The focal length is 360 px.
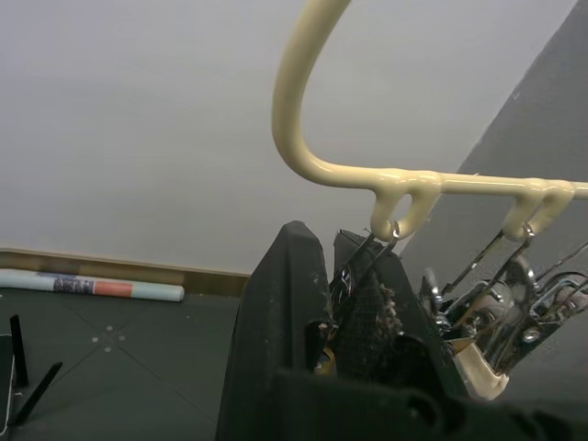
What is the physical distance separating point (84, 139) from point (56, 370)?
37.6cm

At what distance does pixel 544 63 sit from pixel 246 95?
45.4 cm

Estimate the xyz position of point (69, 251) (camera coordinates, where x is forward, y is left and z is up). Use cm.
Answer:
(69.4, 43.7, -5.7)

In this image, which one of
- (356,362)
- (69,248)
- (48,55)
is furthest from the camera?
(69,248)

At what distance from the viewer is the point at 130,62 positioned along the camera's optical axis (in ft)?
1.605

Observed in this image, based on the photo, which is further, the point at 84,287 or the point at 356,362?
the point at 84,287

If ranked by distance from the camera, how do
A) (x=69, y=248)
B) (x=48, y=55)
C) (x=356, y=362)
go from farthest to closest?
(x=69, y=248) > (x=48, y=55) > (x=356, y=362)

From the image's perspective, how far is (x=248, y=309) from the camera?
0.229 feet

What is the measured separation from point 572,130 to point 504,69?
13.8cm

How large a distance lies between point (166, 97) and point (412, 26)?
0.362m

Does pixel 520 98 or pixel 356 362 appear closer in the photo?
pixel 356 362

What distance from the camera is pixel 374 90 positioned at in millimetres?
554

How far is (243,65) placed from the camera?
50.6 cm

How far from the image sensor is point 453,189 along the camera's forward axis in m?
0.088

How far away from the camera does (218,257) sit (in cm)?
76.4

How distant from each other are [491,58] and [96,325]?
0.827 metres

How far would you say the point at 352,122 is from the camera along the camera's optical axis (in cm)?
58.7

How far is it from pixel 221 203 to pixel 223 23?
30.7cm

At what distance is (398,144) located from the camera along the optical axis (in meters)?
0.630

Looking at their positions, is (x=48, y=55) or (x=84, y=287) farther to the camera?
(x=84, y=287)

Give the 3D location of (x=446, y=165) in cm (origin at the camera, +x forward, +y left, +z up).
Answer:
(67.4, -28.1, 10.4)

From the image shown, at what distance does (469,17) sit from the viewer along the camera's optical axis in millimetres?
502

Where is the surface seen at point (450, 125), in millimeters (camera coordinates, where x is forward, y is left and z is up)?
(621, -267, 166)
